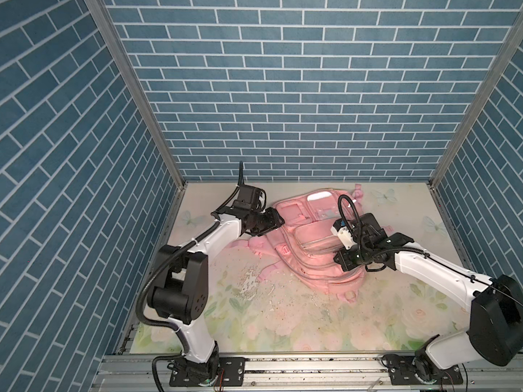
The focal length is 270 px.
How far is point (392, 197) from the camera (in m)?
1.194
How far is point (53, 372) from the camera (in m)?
0.612
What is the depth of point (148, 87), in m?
0.925
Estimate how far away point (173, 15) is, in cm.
76.6
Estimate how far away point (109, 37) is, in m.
0.782
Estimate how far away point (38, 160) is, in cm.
57.7
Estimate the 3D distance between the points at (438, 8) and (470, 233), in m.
0.770
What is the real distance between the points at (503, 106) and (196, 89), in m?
1.029
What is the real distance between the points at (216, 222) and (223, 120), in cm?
56.4
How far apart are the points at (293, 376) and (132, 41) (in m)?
1.102
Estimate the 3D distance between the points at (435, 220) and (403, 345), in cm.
54.6
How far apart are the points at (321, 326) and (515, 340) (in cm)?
51.0
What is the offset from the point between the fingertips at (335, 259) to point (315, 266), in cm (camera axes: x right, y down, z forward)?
-6.2, 2.4, 0.3
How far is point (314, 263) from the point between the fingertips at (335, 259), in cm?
6.9
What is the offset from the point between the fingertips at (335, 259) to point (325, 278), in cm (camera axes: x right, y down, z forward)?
-3.1, 6.2, 0.2
